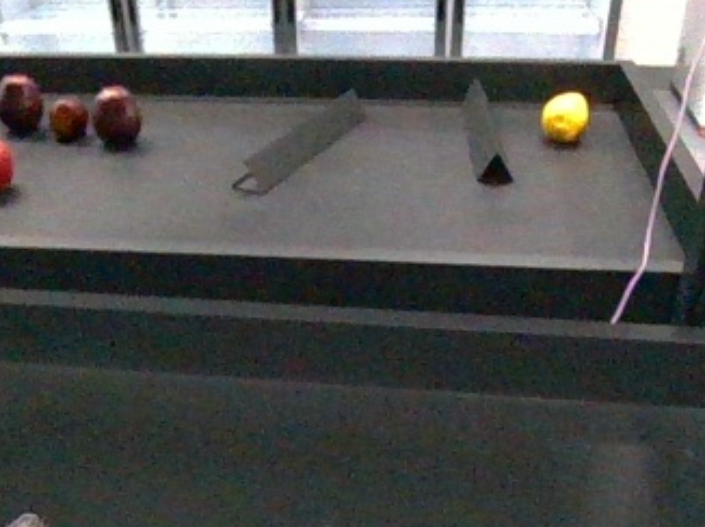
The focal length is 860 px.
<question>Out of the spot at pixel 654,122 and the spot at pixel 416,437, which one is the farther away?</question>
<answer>The spot at pixel 654,122</answer>
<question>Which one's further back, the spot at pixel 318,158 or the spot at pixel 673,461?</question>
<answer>The spot at pixel 318,158</answer>
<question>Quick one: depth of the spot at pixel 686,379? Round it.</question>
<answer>76 centimeters</answer>
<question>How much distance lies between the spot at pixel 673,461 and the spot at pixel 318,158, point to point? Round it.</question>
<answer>73 centimeters</answer>
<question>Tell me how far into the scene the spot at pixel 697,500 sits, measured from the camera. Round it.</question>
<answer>67 centimeters</answer>
